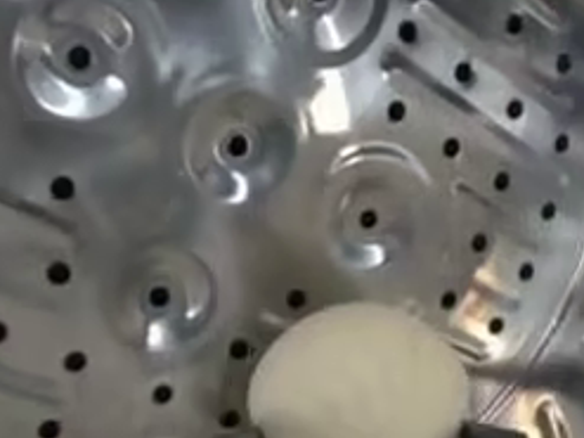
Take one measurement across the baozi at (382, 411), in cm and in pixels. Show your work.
True span: about 6.7 cm
Endpoints: (250, 416), (469, 408)
Span in pixels = sqrt((469 - 250)^2 + (416 - 408)^2) = 219 px
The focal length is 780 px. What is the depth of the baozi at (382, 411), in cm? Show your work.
Distance = focal length * true span / span in pixels = 780 * 6.7 / 219 = 23.9 cm
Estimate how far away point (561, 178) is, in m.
0.29
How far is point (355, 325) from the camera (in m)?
0.24
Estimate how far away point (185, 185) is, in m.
0.23
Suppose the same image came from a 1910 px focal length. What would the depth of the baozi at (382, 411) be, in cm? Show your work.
Distance = focal length * true span / span in pixels = 1910 * 6.7 / 219 = 58.4 cm
